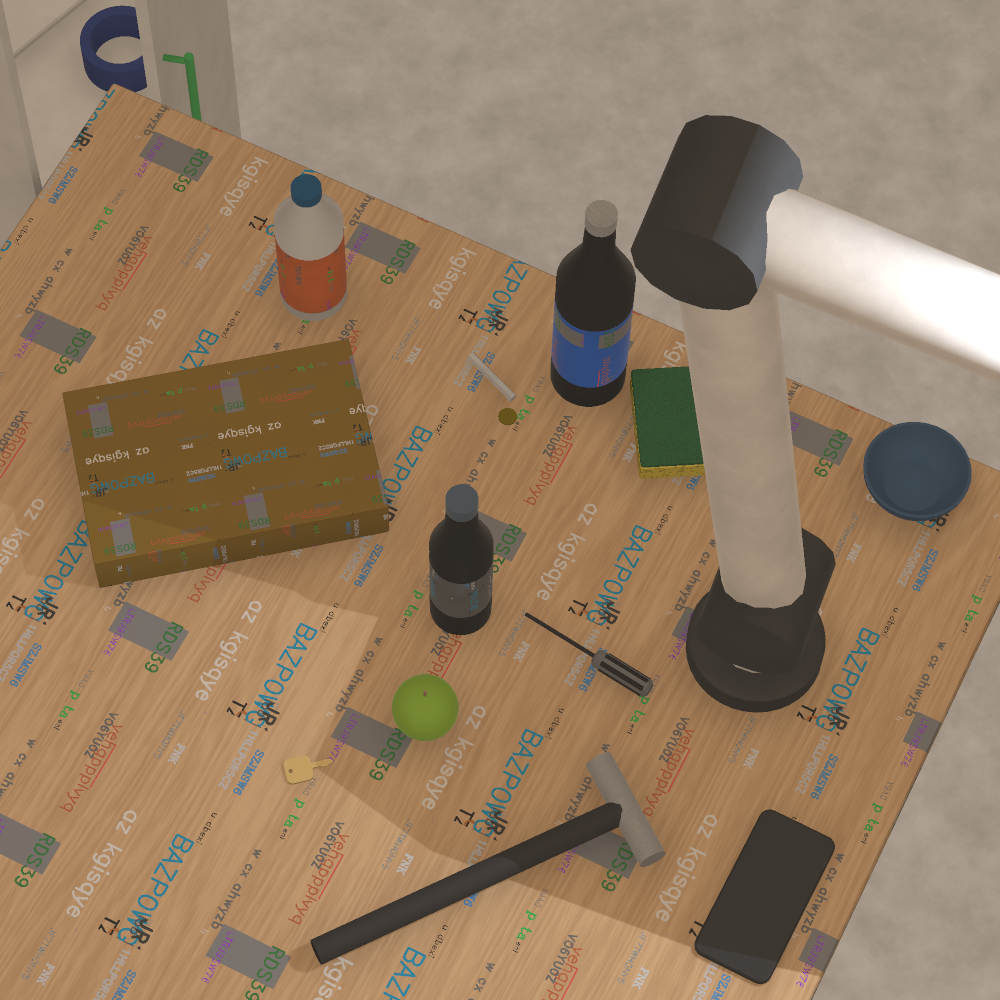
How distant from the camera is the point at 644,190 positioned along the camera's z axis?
423.9cm

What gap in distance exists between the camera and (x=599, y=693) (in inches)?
115.68

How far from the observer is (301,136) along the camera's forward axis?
4270 mm

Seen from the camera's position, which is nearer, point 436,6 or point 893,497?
point 893,497

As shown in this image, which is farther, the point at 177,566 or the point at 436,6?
the point at 436,6

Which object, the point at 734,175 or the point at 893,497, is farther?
the point at 893,497

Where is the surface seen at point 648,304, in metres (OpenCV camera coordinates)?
(0.201, -0.264, 4.157)

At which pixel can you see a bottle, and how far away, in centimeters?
(593, 313), 291.5 centimeters

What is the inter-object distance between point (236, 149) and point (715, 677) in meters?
0.78

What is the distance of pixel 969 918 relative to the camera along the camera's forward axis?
3769 mm

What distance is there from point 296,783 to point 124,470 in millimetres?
352

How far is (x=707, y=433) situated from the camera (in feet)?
8.38

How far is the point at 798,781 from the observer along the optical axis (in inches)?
114.20

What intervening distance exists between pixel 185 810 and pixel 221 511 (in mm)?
292

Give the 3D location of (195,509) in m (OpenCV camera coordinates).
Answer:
(-0.293, 0.009, 2.958)

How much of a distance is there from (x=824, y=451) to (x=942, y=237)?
48.27 inches

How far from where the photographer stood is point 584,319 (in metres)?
2.93

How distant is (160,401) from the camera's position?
301.1 centimetres

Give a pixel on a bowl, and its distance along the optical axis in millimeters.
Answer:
(917, 471), 3048 millimeters
